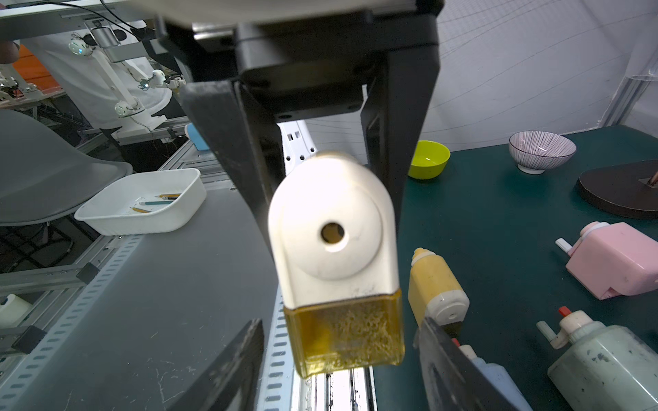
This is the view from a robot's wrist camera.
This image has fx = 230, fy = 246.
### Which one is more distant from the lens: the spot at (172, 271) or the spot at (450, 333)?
the spot at (172, 271)

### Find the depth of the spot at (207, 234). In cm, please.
around 49.8 cm

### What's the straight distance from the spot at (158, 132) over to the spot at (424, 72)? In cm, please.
around 127.1 cm

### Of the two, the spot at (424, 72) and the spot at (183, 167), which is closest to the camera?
the spot at (424, 72)

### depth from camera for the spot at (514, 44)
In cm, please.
around 50.1 cm

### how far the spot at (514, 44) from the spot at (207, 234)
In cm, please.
around 76.6 cm

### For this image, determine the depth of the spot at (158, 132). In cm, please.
around 101.8 cm

